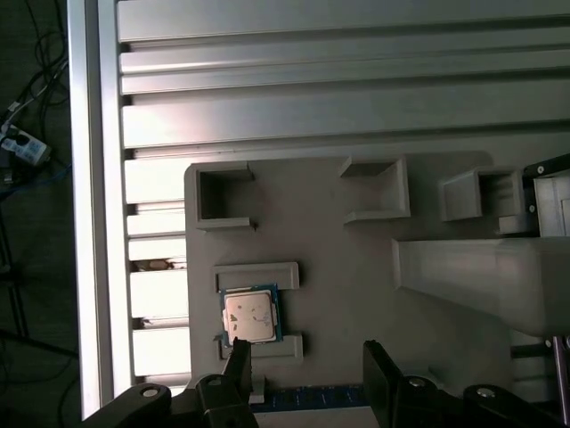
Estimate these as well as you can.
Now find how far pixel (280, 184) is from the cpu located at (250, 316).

0.090 m.

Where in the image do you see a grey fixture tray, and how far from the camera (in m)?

(356, 267), 0.241 m

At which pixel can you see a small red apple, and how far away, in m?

No small red apple in view.

